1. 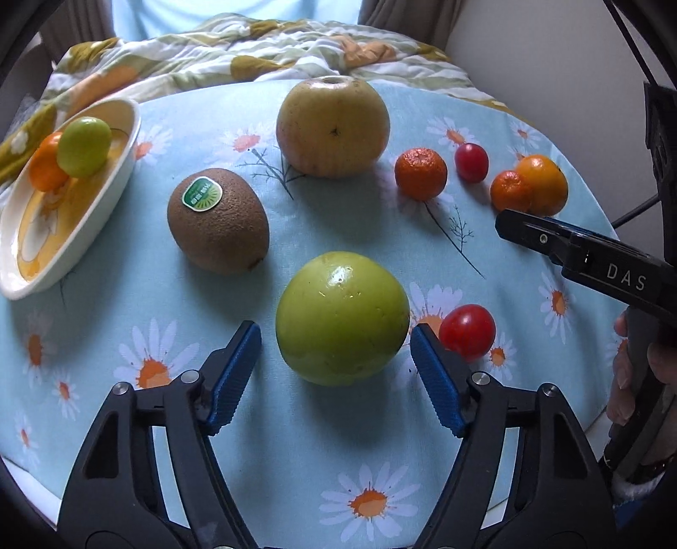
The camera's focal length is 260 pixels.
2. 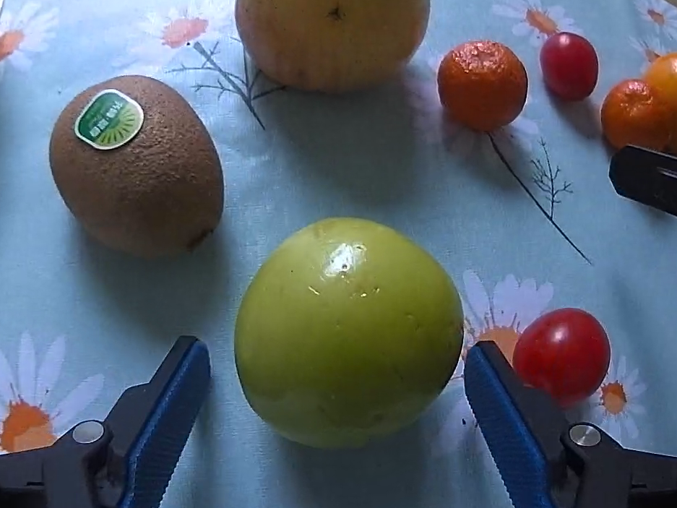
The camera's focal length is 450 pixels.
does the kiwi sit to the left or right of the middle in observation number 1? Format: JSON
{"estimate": "left"}

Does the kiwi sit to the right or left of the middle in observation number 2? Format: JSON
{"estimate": "left"}

